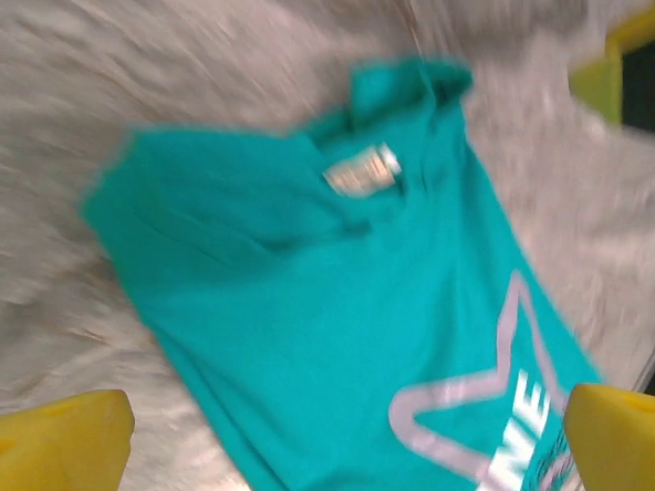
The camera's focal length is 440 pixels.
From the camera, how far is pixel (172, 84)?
208 mm
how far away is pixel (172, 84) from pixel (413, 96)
125 mm
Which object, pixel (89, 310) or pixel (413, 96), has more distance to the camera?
pixel (413, 96)
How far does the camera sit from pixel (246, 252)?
182 mm
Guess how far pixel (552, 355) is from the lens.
271 mm
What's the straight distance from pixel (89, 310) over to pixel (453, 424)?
182 mm
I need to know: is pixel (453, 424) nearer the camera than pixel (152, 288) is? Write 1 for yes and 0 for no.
0
